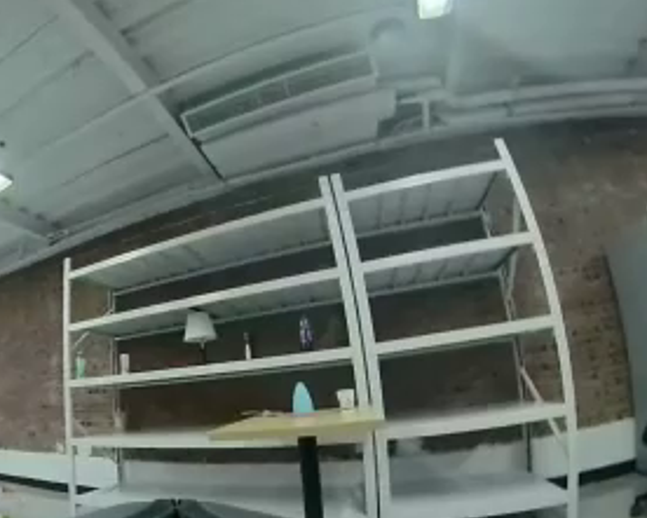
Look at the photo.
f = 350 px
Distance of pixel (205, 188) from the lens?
It's roughly 2.862 m from the lens.
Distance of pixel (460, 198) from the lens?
It's roughly 2.386 m from the lens.
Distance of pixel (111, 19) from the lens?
It's roughly 1.644 m from the lens.
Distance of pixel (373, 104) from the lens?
It's roughly 2.483 m from the lens.
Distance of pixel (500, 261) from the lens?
It's roughly 2.292 m from the lens.
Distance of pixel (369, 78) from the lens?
It's roughly 2.290 m from the lens.
